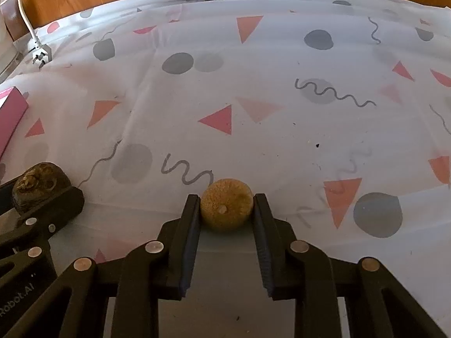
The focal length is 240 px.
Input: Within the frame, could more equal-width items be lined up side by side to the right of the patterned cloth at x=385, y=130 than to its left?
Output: no
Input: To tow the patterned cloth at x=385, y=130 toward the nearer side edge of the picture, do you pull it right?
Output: yes
